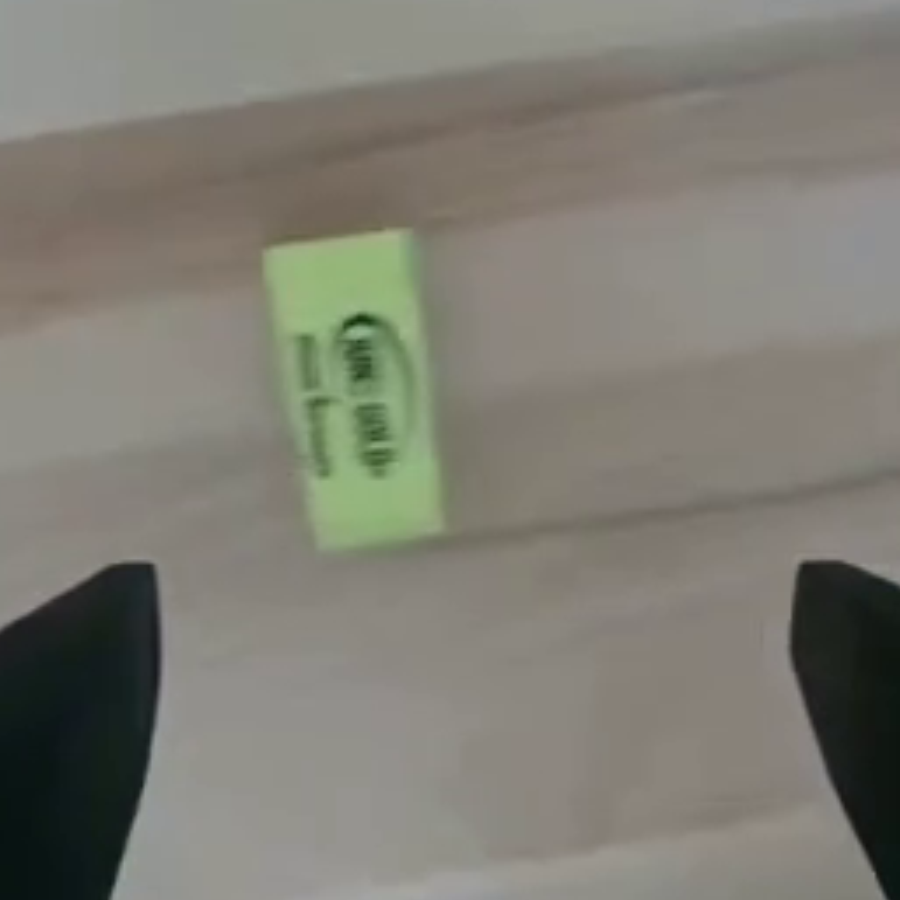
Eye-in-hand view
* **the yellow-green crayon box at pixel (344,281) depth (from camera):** 15.1 cm
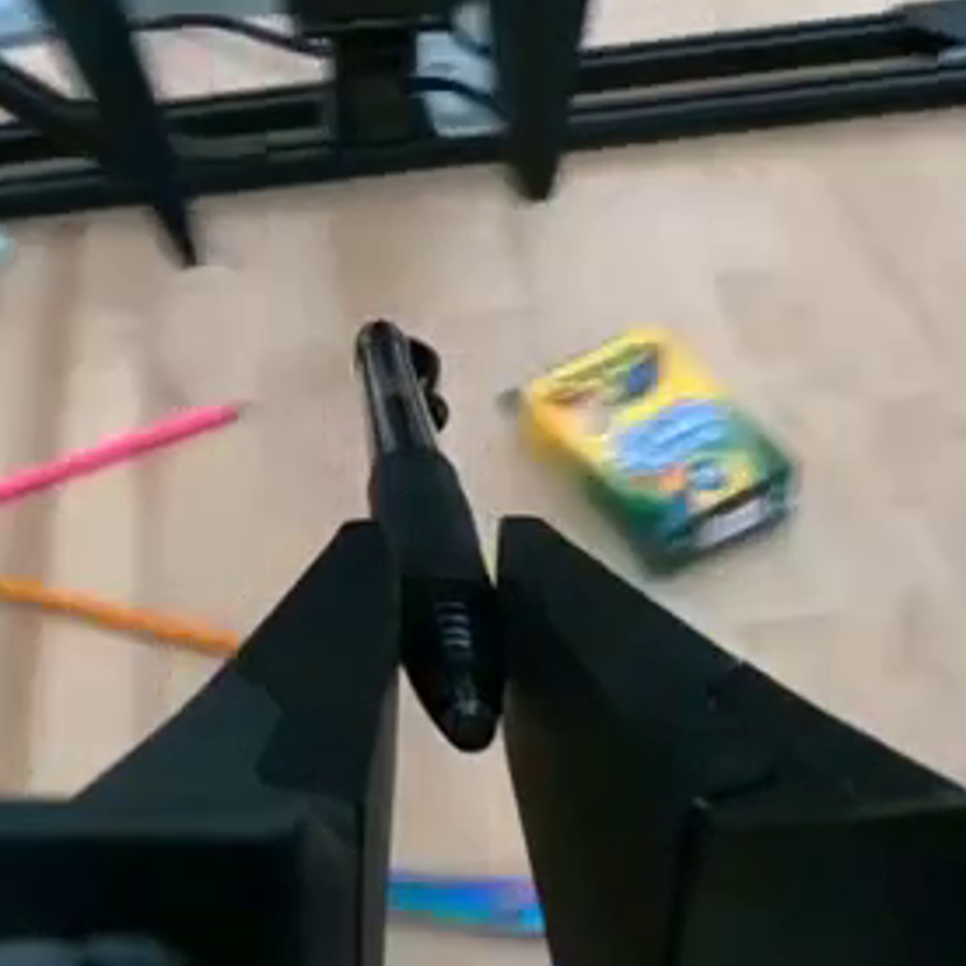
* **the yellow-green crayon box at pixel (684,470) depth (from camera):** 46.2 cm
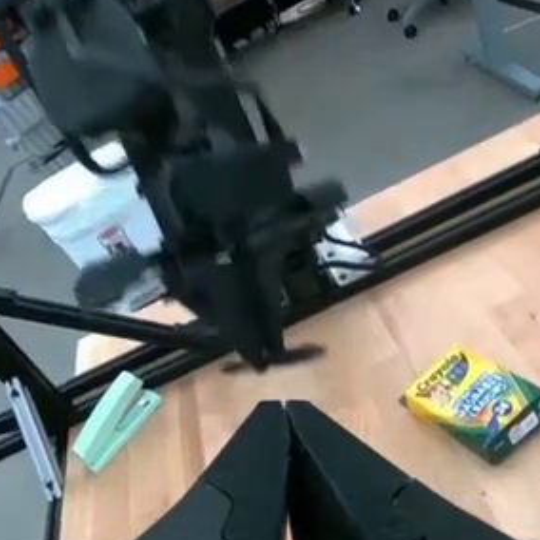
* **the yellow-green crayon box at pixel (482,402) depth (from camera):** 51.8 cm
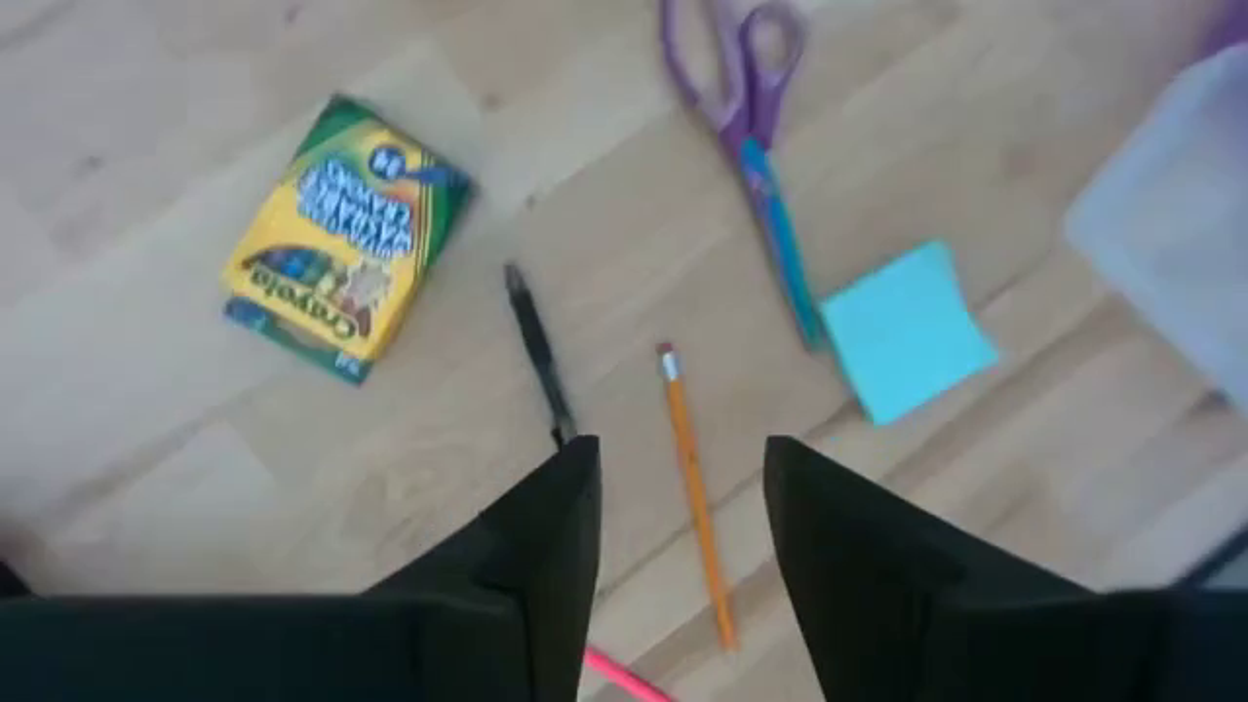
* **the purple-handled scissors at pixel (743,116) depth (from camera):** 32.2 cm
